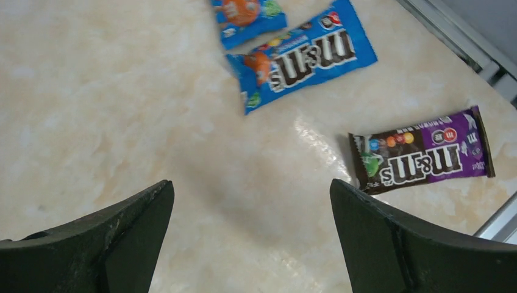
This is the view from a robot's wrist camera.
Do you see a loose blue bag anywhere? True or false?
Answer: True
